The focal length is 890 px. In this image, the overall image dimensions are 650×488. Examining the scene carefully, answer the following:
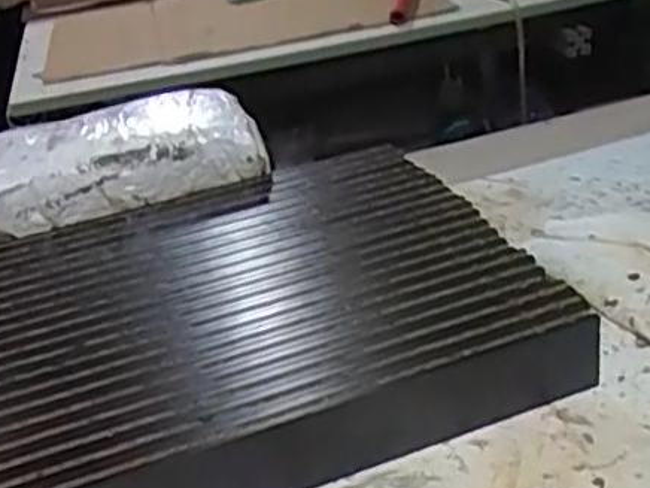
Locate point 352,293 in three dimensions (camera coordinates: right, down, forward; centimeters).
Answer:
(1.8, 3.2, 58.4)

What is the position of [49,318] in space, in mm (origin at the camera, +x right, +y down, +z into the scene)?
(-185, 50, 609)

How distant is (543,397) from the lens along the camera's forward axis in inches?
20.37

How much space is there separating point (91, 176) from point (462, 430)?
1.241 feet

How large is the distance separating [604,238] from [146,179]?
372 mm

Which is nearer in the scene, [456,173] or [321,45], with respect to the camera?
[456,173]

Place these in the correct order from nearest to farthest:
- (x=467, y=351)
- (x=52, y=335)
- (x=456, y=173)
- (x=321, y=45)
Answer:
(x=467, y=351)
(x=52, y=335)
(x=456, y=173)
(x=321, y=45)

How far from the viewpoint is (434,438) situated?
1.671 ft

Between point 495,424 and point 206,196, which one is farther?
point 206,196

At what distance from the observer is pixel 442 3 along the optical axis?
67.93 inches

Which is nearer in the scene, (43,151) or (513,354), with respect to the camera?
(513,354)

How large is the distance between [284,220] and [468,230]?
15.1 cm

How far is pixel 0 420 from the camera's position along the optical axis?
50.8 centimetres

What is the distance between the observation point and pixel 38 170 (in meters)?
0.725

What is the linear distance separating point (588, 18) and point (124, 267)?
1.195 meters

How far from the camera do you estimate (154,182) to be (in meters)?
0.753

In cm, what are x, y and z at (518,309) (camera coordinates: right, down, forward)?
(11.5, 3.9, 52.5)

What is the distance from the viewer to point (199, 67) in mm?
1493

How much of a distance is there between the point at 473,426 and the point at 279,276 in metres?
0.183

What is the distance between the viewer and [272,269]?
63.5 cm

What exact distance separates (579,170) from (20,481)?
1.741 ft

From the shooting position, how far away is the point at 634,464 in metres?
0.470

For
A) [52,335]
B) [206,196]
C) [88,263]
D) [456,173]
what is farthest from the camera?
[456,173]
